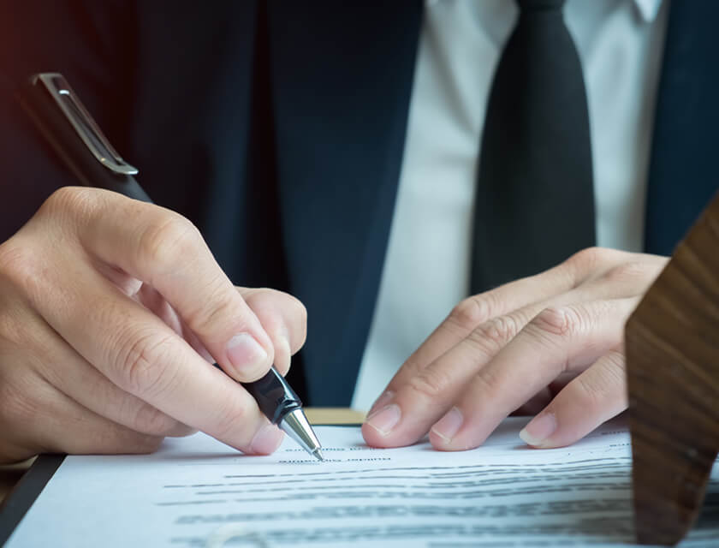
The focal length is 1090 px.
the silver pen clip depth (from camera) ... 29.1 cm
viewer distance to the black ballpoint pen at (120,179) ... 28.5 cm
the spot at pixel (14,294) depth value ... 26.1 cm
which farther the spot at pixel (284,419) or the spot at pixel (702,263) ... the spot at pixel (284,419)
the spot at pixel (27,412) range from camera ... 26.1 cm
the silver pen clip at (83,122) ↔ the black ballpoint pen at (120,179) distance ... 2.0 cm
